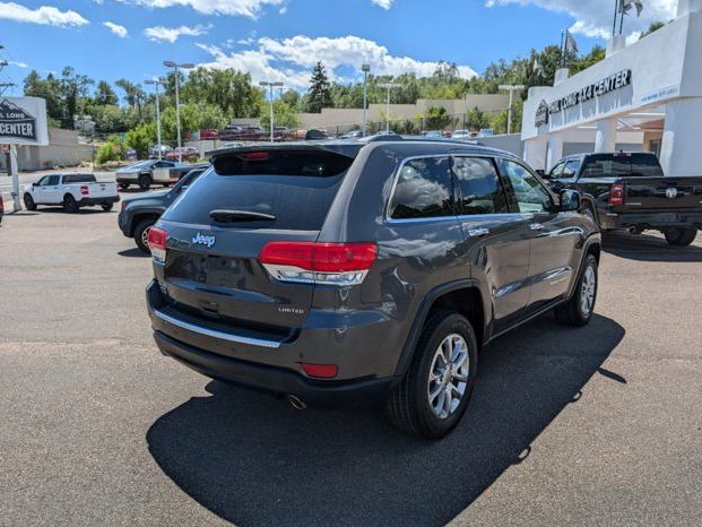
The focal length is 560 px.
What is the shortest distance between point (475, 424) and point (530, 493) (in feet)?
2.56

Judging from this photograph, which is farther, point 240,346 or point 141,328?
point 141,328

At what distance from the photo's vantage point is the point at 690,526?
266 cm

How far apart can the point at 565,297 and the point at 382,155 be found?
2.94 metres

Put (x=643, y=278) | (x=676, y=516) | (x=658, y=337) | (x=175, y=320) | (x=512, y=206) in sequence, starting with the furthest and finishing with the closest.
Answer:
(x=643, y=278)
(x=658, y=337)
(x=512, y=206)
(x=175, y=320)
(x=676, y=516)

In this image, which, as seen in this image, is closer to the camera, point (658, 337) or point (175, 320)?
point (175, 320)

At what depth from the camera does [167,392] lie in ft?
13.4

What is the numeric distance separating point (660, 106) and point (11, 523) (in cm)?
1946

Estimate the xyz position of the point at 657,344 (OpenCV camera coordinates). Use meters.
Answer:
(2.89, 0.76, 5.26)

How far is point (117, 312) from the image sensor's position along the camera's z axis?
641cm

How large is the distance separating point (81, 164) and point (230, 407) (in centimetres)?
7574

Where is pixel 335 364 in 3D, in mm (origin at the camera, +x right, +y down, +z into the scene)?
(-80, 509, 2803)

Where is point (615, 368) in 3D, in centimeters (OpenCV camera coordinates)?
(220, 87, 464)

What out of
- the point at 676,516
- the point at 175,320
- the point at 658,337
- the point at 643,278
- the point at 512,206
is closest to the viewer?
the point at 676,516

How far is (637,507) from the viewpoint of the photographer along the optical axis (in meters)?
2.79

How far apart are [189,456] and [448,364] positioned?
1.63 meters

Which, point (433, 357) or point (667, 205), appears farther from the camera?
point (667, 205)

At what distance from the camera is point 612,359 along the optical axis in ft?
15.9

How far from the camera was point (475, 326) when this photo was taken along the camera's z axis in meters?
3.86

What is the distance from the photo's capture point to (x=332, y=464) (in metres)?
3.18

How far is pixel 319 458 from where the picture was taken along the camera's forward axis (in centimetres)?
324

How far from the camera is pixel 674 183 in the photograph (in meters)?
9.53

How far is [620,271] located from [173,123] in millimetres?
72447
